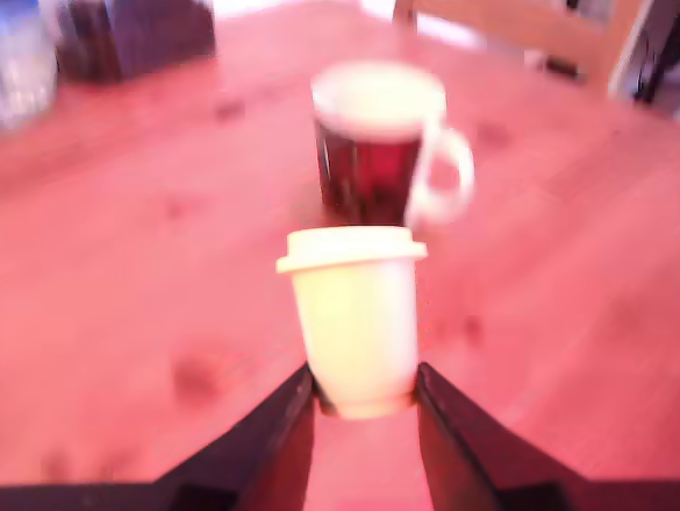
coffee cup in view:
yep
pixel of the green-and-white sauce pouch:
can't see any green-and-white sauce pouch
